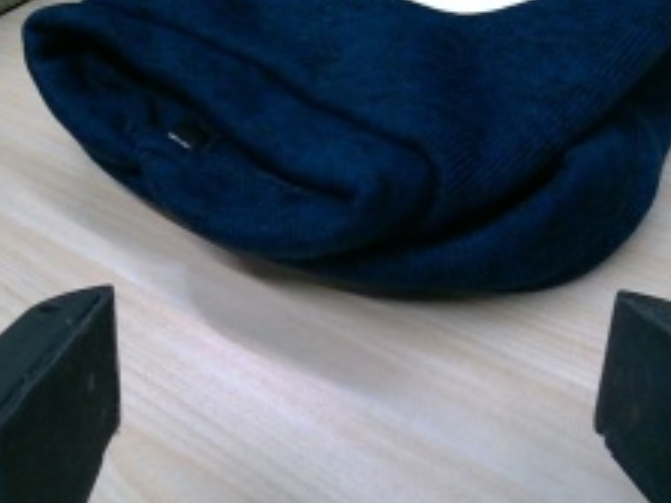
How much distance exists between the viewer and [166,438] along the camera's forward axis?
0.15 metres

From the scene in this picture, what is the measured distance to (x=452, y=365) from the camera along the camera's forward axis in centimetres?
16.1

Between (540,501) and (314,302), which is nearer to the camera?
(540,501)

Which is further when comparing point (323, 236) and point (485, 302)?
point (485, 302)

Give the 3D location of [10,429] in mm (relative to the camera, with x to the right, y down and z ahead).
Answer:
(-32, 17, 62)

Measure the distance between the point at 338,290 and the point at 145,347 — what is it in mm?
56

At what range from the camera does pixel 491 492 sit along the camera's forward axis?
0.14 m

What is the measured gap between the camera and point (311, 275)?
189mm

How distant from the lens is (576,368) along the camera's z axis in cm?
15.7

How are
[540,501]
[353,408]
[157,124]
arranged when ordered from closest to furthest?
[540,501], [353,408], [157,124]

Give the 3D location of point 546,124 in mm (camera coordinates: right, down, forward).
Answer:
(54, -32, 173)

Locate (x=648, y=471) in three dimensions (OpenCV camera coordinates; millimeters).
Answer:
(40, 28, 86)

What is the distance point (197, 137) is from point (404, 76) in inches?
2.61

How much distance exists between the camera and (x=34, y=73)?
0.709 ft

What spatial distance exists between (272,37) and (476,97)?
8.1 cm

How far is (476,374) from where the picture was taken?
0.520 ft

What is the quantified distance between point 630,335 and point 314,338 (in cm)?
9.5

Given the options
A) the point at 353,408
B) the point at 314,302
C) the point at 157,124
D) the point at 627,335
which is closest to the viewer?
the point at 627,335

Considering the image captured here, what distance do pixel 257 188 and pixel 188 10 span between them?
0.283 feet

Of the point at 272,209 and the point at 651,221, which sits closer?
the point at 272,209

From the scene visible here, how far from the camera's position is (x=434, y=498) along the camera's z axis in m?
0.14

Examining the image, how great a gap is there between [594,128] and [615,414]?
0.10 metres

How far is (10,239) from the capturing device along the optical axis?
0.22 m
